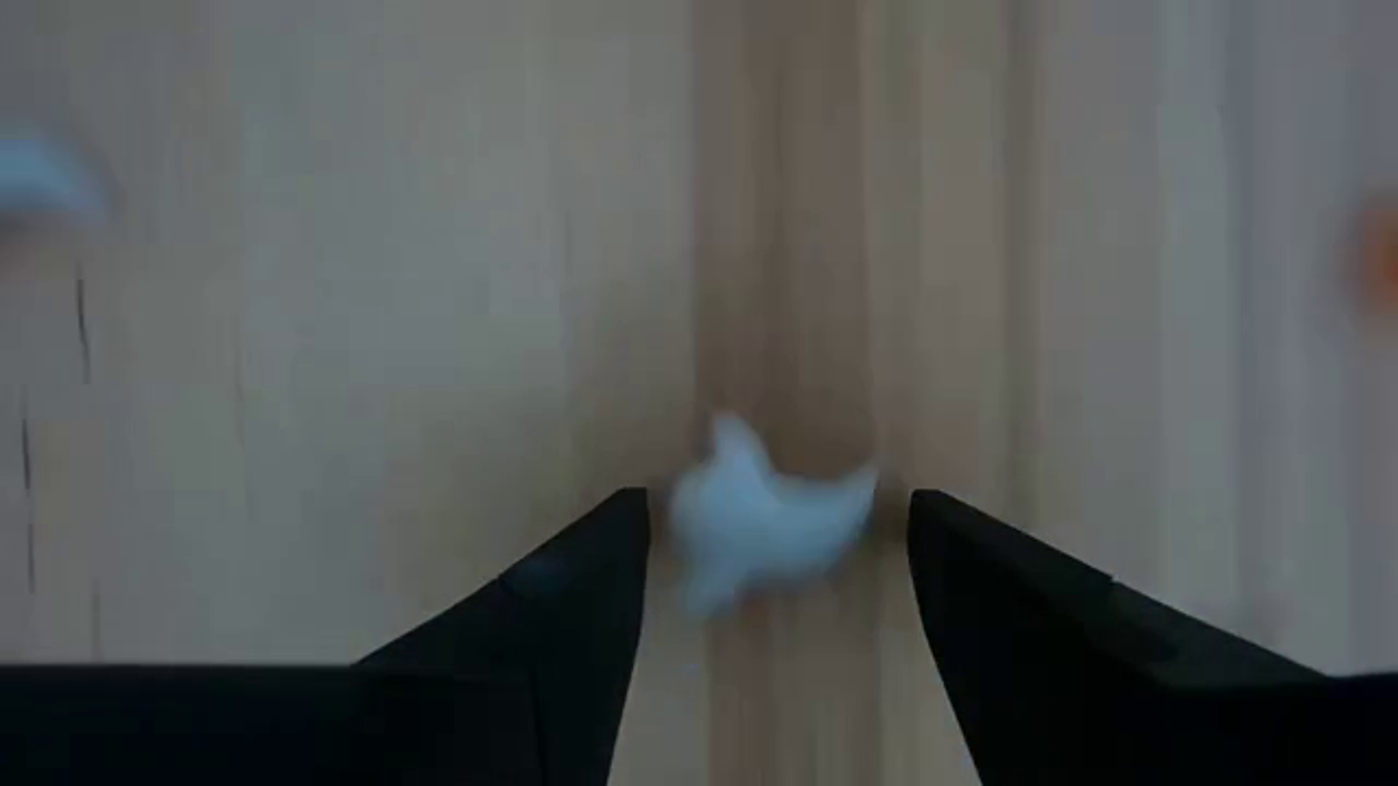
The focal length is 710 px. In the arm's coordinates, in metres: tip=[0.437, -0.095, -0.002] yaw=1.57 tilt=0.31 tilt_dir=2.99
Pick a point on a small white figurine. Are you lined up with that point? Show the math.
Small white figurine: pixel (769, 525)
Where the gripper would land: (775, 516)
Offset right in the image ≈ -0.001 m
Offset up in the image ≈ 0.000 m
Image right, in the arm's axes = (cos(yaw), sin(yaw)) = (cos(1.57), sin(1.57)) = (0.001, 1.000)
Image up, in the arm's axes = (-sin(yaw), cos(yaw)) = (-1.000, 0.001)
Move = offset right * image right + offset up * image up = -0.001 * (0.001, 1.000) + 0.000 * (-1.000, 0.001) = (0.000, -0.001) m
New position = tip + move = (0.437, -0.095) + (0.000, -0.001) = (0.437, -0.096) m
Length of the move = sqrt(0.000^2 + (-0.001)^2) = 0.001 m
Lined up (within 0.02 m)? 0.001 < 0.02, so yes
